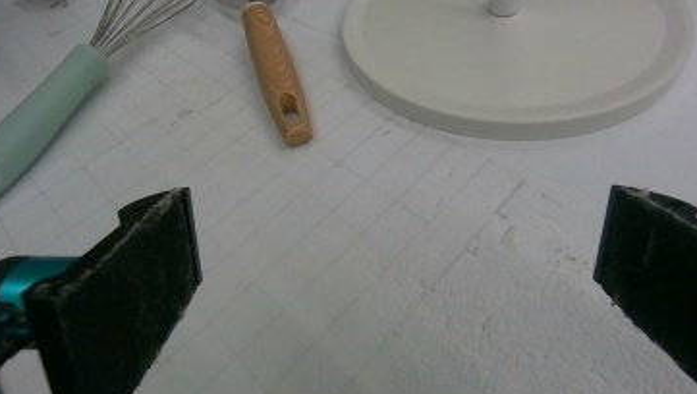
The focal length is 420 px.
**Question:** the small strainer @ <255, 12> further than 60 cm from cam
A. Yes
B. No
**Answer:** B

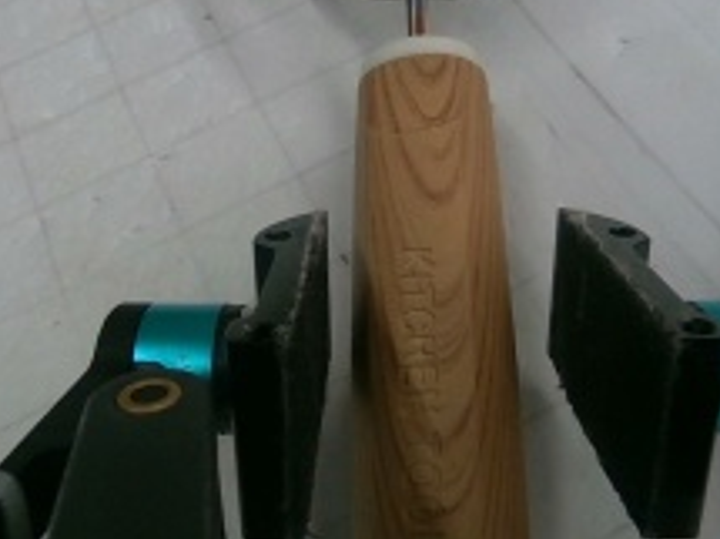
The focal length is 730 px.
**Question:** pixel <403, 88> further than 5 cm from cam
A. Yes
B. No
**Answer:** A

